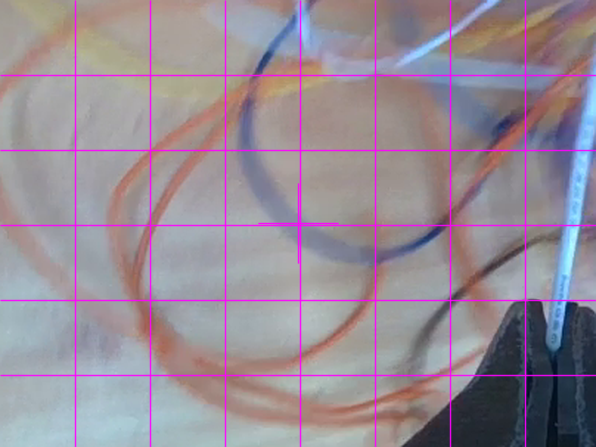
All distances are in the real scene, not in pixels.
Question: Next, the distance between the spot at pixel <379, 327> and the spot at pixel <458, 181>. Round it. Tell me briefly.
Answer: ~0.05 m

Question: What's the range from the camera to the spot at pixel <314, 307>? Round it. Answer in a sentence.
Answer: The camera is 0.28 m from the spot at pixel <314, 307>.

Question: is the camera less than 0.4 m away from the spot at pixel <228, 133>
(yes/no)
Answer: Yes

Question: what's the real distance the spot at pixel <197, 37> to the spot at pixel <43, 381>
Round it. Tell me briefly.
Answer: About 0.10 m apart.

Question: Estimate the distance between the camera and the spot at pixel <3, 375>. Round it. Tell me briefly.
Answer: Estimated at 0.28 m.

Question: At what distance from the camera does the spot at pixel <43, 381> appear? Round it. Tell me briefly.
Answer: Roughly 0.28 m from the viewpoint.

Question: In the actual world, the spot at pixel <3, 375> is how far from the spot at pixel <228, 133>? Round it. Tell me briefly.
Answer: Somewhere around 0.08 m.

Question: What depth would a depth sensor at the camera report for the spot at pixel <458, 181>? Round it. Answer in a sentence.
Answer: I'd say 0.27 m.

